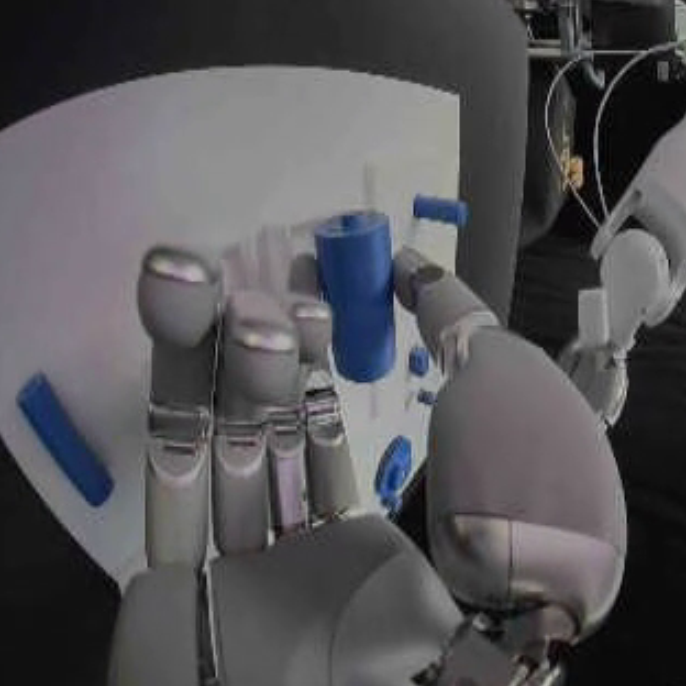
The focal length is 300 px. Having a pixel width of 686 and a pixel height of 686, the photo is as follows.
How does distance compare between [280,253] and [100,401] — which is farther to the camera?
[280,253]

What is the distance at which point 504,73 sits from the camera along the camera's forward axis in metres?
0.338

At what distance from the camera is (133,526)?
0.125m

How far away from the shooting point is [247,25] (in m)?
0.108

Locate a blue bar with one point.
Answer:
(67, 440)

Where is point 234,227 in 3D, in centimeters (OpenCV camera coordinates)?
(-5.2, -4.4, 13.3)

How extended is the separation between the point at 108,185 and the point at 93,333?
48 millimetres

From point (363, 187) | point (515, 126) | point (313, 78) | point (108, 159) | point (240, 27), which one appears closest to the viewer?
point (108, 159)

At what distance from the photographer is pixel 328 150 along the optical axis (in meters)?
0.159

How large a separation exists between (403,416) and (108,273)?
0.287m

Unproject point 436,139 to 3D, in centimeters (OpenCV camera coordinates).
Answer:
(8.3, -14.8, 23.7)

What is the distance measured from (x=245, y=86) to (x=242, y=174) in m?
0.034

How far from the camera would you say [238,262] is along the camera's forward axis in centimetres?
14.0

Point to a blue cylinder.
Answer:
[359, 293]

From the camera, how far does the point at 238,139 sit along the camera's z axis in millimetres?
122

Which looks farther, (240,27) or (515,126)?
(515,126)

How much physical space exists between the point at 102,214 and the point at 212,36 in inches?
3.10

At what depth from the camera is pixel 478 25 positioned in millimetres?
253

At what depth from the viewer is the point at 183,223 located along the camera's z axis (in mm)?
116
